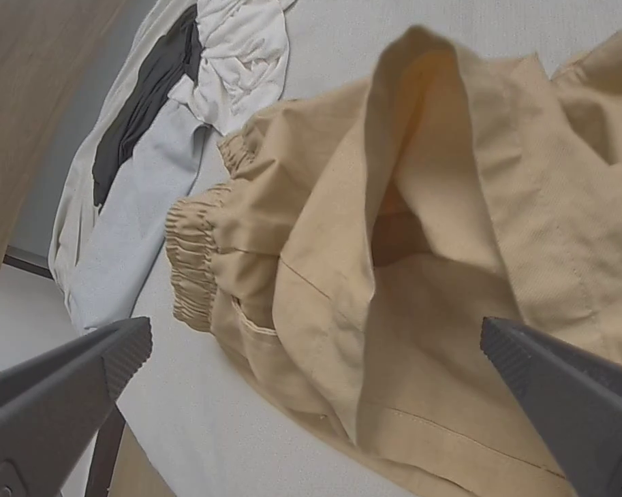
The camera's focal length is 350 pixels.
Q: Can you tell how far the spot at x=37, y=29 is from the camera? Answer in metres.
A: About 0.610 metres from the camera.
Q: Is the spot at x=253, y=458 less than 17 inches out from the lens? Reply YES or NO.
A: YES
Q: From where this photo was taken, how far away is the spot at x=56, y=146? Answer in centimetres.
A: About 75.9 centimetres.
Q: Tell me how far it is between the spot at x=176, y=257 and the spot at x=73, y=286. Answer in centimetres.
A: Estimated: 35.8 centimetres.
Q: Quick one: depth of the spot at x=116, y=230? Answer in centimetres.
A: It's about 43.0 centimetres away.
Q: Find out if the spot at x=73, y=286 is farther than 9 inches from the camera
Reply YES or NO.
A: YES
